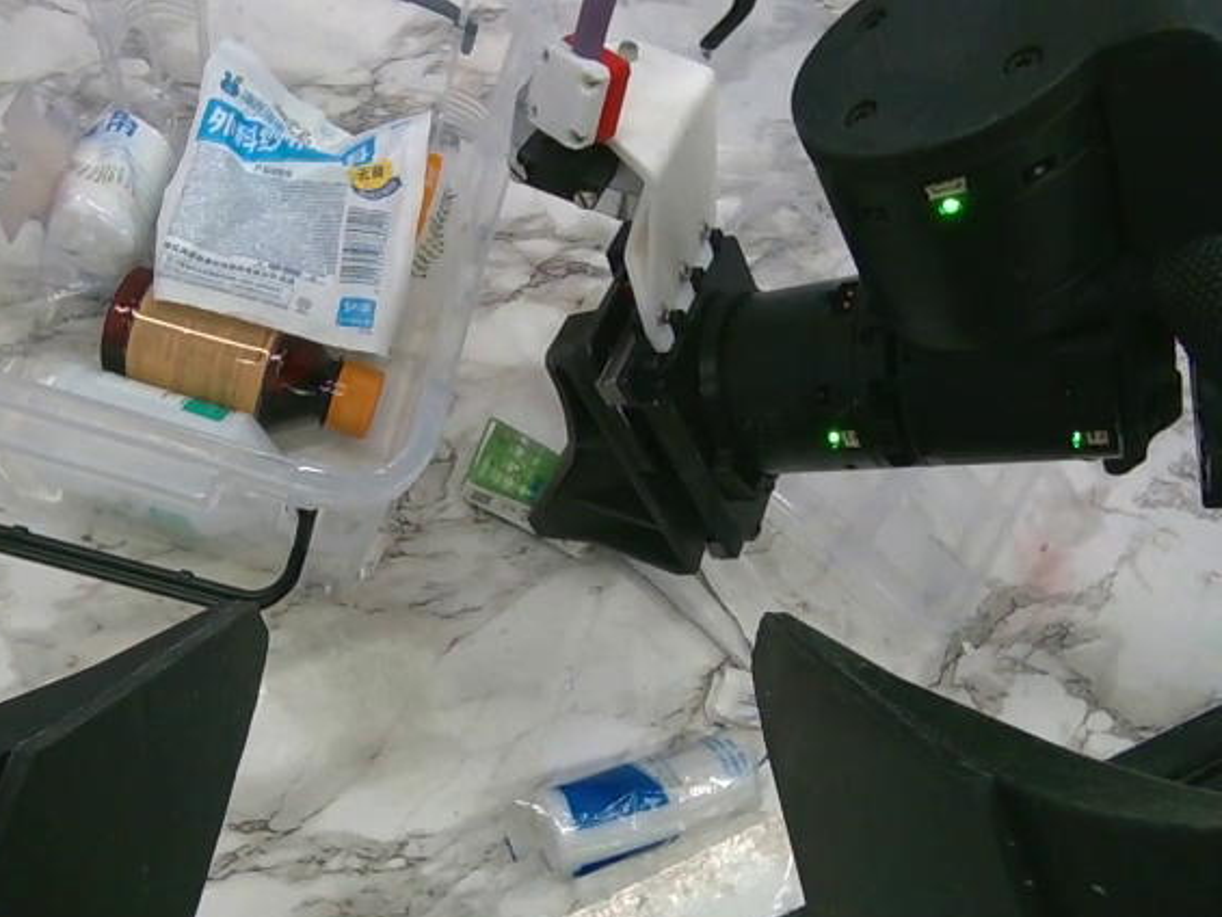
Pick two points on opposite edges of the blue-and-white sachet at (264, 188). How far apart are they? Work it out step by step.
Physical size: about 8.9 cm
Edges: (177, 164), (417, 231)
Size in pixels = sqrt((417 - 177)^2 + (231 - 164)^2) = 249 px
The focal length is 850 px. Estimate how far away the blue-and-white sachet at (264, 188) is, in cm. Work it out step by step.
Distance = focal length * physical size / size in pixels = 850 * 8.9 / 249 = 30.4 cm
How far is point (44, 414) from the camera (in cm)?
20.7
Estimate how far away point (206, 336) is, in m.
0.304
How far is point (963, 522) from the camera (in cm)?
43.4
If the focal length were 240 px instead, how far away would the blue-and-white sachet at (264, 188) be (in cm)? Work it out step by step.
Distance = focal length * physical size / size in pixels = 240 * 8.9 / 249 = 8.6 cm
